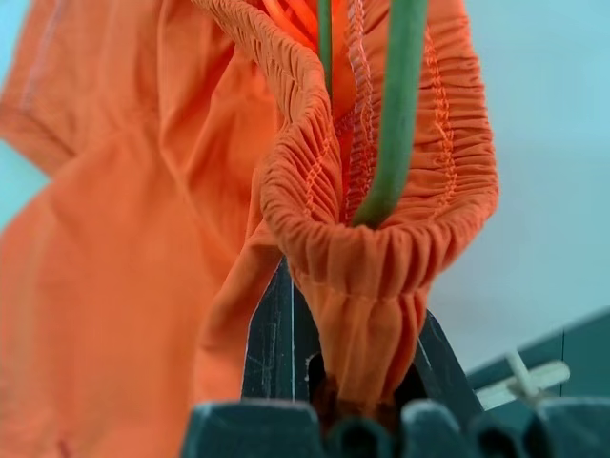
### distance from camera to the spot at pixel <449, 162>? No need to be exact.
3 inches

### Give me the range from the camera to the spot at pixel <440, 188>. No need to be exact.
3 inches

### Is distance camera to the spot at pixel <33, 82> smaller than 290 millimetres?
yep

